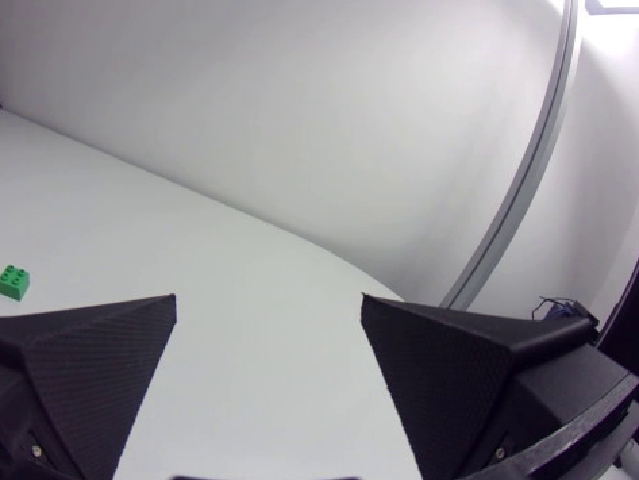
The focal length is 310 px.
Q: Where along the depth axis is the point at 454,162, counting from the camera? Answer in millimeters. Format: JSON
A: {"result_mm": 813}
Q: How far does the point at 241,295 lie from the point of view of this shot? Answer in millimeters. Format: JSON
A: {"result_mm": 458}
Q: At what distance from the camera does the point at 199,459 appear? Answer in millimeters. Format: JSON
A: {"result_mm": 200}
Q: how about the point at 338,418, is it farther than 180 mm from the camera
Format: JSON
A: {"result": true}
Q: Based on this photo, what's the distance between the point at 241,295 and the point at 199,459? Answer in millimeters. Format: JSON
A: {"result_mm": 280}
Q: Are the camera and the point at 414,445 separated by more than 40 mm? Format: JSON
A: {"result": true}
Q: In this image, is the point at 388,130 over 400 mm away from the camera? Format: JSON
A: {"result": true}
